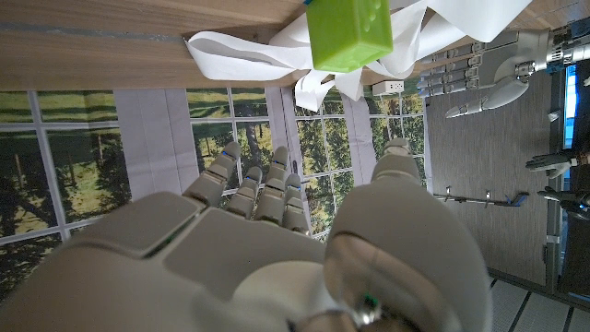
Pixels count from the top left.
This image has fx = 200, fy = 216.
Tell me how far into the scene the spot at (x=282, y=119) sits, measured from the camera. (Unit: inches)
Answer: 27.8 inches.
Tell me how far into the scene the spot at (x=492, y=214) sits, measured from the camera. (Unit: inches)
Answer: 68.9 inches.
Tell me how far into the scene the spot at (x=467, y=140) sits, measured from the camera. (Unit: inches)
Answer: 70.8 inches.
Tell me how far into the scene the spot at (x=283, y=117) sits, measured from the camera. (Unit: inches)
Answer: 27.9 inches.
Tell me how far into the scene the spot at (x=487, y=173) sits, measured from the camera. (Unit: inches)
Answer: 68.1 inches.
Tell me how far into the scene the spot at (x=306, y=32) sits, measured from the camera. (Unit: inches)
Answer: 12.1 inches.
